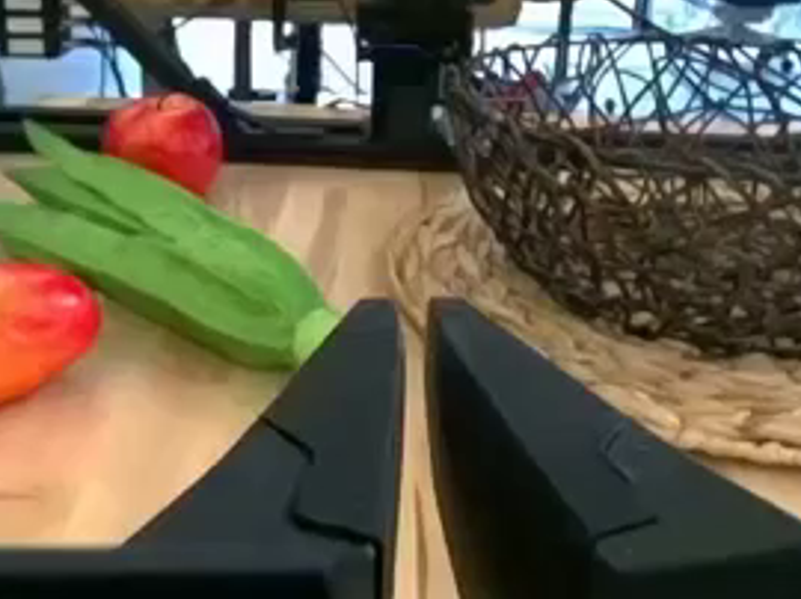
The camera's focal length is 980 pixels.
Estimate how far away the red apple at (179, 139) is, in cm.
63.9
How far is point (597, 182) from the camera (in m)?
0.437
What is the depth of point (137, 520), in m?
0.358
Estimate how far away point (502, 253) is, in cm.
58.6
